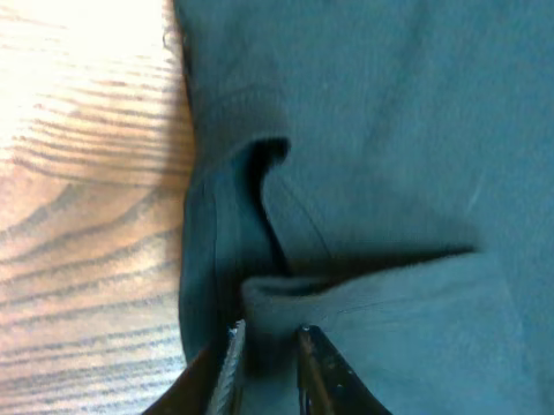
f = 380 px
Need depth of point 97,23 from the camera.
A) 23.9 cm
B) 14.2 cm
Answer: B
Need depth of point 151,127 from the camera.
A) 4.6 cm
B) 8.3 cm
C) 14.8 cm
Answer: C
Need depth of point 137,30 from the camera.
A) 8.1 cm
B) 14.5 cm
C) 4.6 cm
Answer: B
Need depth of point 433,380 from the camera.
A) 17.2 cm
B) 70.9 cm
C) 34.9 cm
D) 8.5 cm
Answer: A
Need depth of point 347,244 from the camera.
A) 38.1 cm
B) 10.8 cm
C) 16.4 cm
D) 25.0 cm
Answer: C
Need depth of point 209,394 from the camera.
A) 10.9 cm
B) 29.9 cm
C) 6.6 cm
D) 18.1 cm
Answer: C
